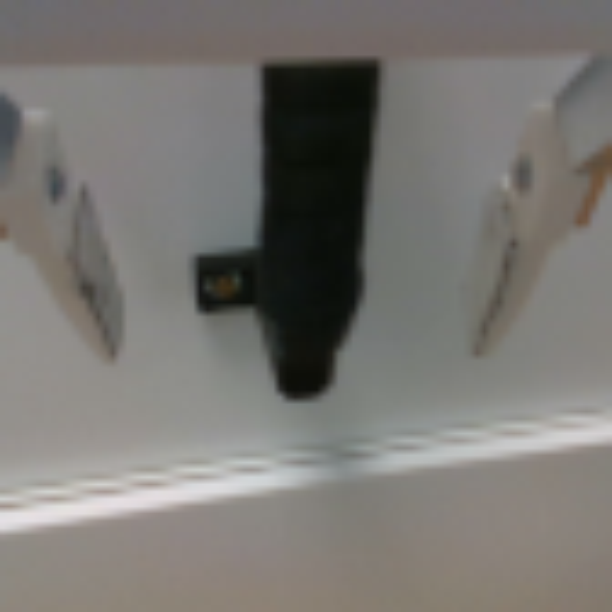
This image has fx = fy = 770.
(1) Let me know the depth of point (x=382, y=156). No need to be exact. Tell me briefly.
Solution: Point (x=382, y=156) sits 0.28 m from the camera.
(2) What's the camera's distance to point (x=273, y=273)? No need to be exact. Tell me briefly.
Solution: Looking through the camera, point (x=273, y=273) is about 0.21 m away.
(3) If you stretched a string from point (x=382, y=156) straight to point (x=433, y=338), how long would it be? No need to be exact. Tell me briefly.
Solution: The estimated distance from point (x=433, y=338) to point (x=382, y=156) is 0.09 m.
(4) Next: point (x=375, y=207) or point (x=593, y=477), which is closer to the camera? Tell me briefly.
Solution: In the comparison between point (x=375, y=207) and point (x=593, y=477), the closer to the camera is point (x=375, y=207).
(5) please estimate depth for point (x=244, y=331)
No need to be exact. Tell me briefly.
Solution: Measured from the camera, point (x=244, y=331) is 0.31 m away.
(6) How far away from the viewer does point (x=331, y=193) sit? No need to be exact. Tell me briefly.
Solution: Point (x=331, y=193) lies at roughly 0.20 m from the camera.
